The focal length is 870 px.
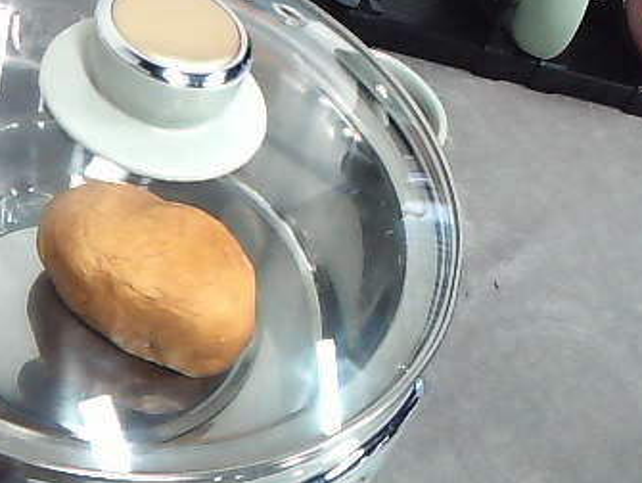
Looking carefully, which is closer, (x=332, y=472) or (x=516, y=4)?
(x=332, y=472)

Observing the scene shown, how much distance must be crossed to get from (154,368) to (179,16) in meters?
0.159

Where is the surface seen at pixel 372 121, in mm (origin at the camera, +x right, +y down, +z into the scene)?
(22, -51, 373)

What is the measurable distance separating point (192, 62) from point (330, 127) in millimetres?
137

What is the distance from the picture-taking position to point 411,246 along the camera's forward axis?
33.5cm

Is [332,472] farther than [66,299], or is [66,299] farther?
[66,299]

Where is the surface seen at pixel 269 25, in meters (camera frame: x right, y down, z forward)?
(-0.021, -0.089, 0.363)

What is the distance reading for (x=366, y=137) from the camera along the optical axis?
0.373 m

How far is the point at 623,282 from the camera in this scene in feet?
1.863

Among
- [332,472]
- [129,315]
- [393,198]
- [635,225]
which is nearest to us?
[332,472]

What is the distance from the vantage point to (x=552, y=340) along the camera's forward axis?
0.513 meters

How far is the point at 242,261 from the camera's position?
33.7 centimetres

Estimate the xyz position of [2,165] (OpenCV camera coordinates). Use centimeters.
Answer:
(-13.6, -3.2, 38.0)

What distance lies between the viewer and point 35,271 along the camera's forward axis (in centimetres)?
38.0

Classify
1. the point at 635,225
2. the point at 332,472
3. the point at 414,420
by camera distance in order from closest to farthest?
the point at 332,472 → the point at 414,420 → the point at 635,225

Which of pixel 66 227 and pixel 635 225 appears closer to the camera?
pixel 66 227

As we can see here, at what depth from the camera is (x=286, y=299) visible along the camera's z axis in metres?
0.408

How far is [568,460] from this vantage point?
0.462m

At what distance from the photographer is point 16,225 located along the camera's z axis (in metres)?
0.389

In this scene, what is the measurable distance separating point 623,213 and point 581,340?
0.445ft

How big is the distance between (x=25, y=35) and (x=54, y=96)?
103 millimetres

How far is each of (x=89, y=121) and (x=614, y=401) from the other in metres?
0.362
